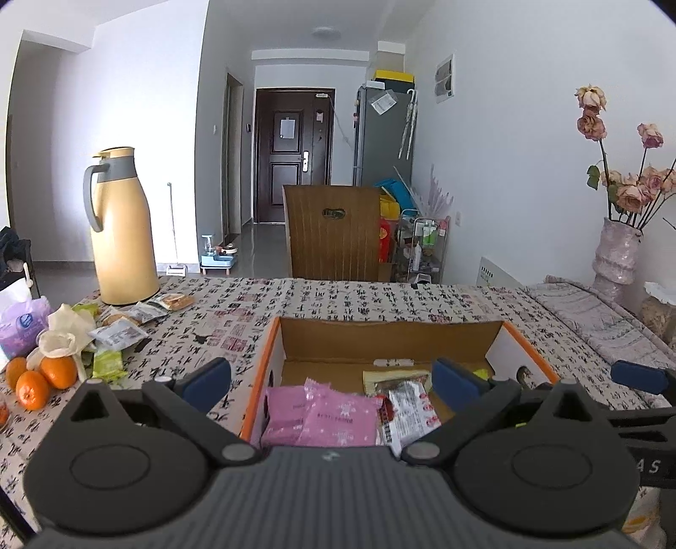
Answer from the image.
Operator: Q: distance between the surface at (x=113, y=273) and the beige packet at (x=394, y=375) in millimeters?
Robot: 540
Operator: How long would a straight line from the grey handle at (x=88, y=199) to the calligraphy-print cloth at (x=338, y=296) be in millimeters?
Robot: 522
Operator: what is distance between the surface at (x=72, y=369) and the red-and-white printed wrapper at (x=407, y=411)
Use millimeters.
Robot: 432
